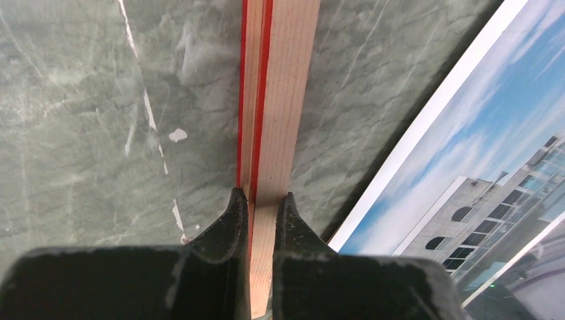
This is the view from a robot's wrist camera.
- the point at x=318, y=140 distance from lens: 151 millimeters
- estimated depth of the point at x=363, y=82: 138 millimeters
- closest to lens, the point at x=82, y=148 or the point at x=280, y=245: the point at x=280, y=245
